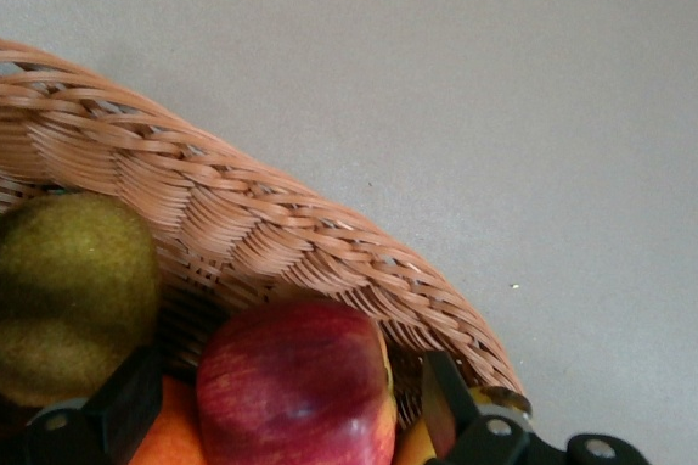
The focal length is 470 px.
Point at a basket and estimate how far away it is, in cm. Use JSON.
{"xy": [247, 237], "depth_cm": 16.5}
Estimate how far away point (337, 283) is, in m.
0.172
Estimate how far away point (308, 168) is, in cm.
21.8
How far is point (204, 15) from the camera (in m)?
0.203
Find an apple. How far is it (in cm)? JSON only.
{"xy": [298, 409], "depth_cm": 13.5}
